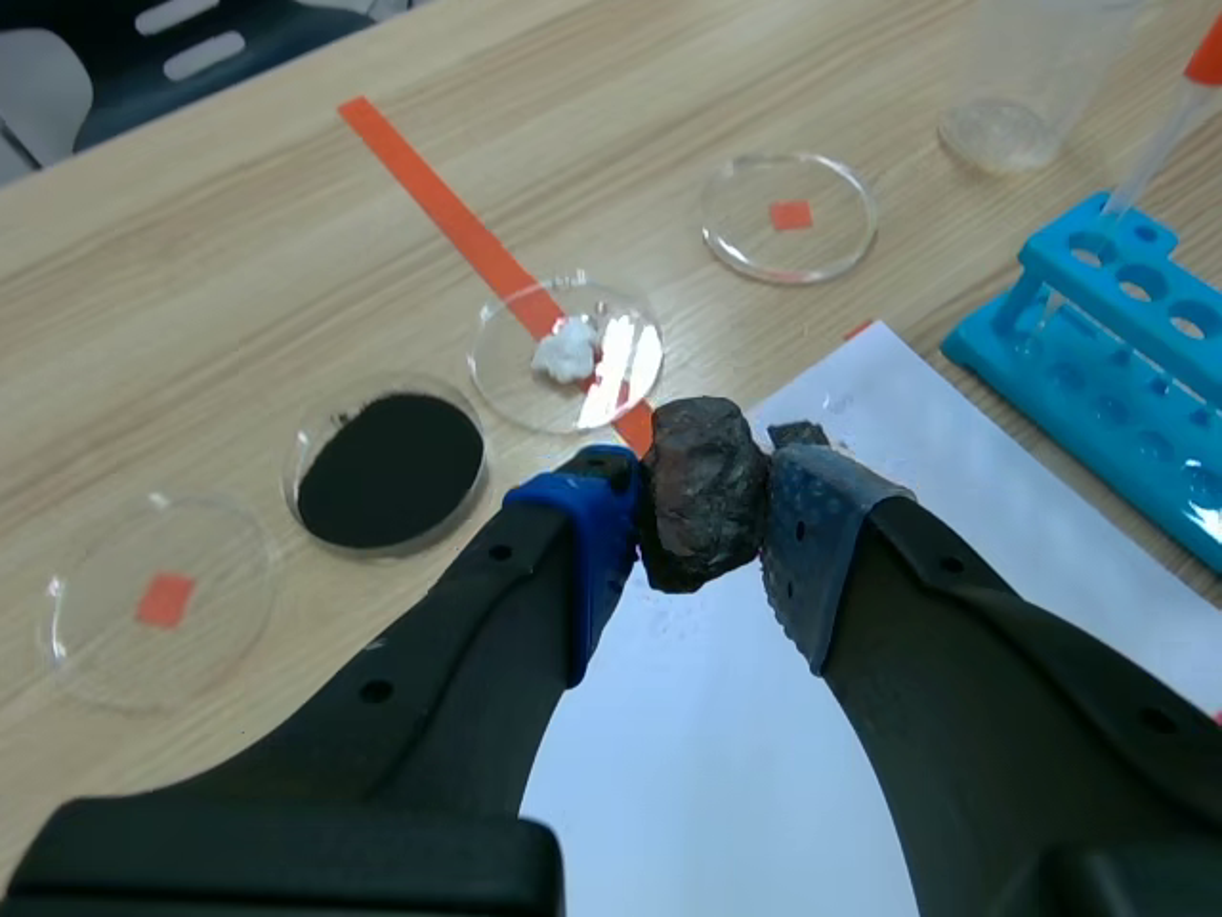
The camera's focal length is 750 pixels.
Operator: The brownish-grey mineral at (707, 469): how wide, in cm? Digits only.
Robot: 2.4
Operator: How long is it, the brownish-grey mineral at (707, 469), in cm? Digits only.
Robot: 3.6
